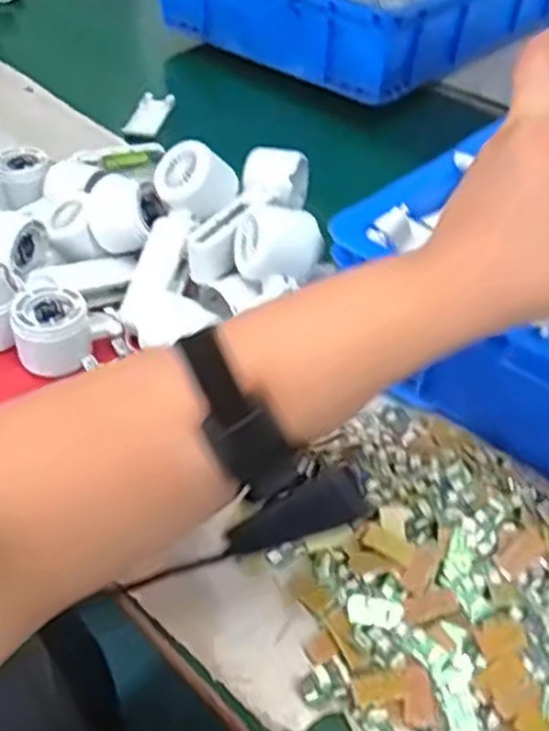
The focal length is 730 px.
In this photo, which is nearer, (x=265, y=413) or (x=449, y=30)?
(x=265, y=413)

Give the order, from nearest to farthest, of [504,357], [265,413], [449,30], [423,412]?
[265,413] < [504,357] < [423,412] < [449,30]

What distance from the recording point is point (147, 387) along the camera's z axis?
33.4cm

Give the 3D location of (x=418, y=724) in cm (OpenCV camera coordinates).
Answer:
(7.5, 18.7, 39.5)

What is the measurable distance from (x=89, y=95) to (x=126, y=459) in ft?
3.94

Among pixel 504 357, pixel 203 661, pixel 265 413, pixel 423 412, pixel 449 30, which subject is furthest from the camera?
pixel 449 30

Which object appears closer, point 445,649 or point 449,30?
point 445,649

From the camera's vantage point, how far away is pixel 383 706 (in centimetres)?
39.5

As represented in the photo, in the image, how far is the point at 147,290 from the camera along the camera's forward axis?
0.60 metres

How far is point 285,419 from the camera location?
34.1cm

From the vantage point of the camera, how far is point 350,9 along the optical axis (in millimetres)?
839

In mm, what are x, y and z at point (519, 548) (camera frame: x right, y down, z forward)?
(148, 110, 456)

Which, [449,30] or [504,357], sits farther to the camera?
[449,30]

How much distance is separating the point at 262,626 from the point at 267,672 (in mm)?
26

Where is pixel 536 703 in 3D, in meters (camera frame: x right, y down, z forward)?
(0.138, 0.178, 0.401)

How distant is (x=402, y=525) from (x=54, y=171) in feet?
1.54

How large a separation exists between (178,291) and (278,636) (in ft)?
0.94

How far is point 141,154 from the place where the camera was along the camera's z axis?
0.79m

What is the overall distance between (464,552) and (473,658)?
59 mm

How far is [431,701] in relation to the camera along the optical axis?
401 mm

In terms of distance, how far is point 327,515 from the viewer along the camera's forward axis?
361 mm

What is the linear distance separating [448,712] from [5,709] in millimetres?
315

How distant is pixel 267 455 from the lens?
350 mm
